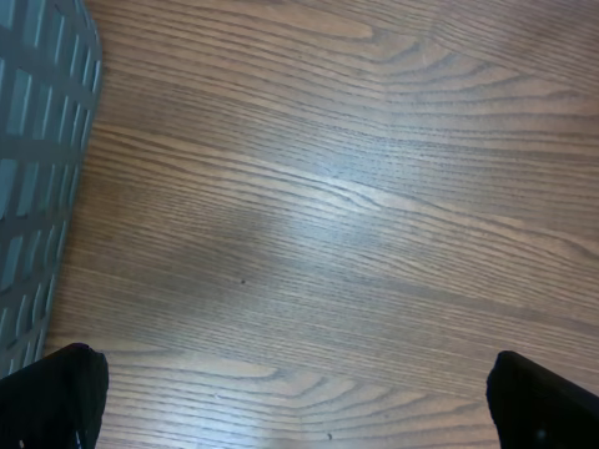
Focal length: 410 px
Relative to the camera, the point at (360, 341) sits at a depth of 34.0cm.
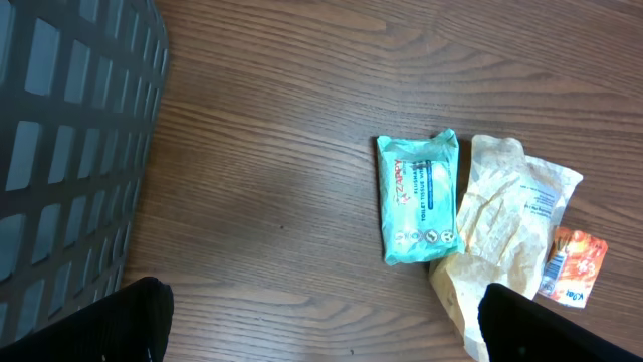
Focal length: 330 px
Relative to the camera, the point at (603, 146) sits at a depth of 35.5cm.
